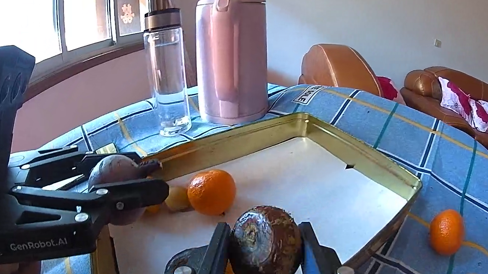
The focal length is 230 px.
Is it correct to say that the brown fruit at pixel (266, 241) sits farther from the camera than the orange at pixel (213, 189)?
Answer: No
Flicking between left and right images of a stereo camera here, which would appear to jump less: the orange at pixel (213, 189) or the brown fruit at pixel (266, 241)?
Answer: The orange
